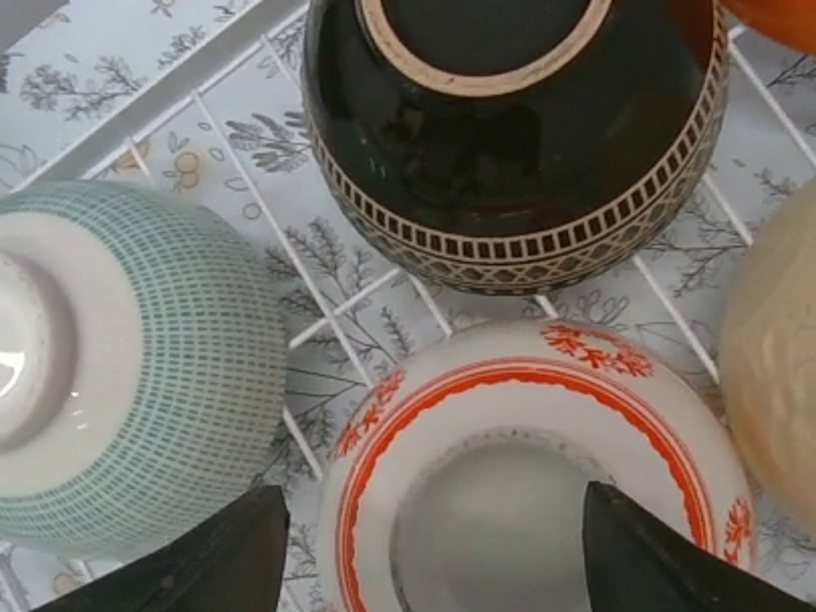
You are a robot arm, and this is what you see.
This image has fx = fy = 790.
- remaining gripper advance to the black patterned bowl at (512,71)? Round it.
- 7 centimeters
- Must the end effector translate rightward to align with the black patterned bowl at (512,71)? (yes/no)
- yes
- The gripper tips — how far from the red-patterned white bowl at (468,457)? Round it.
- 2 centimeters
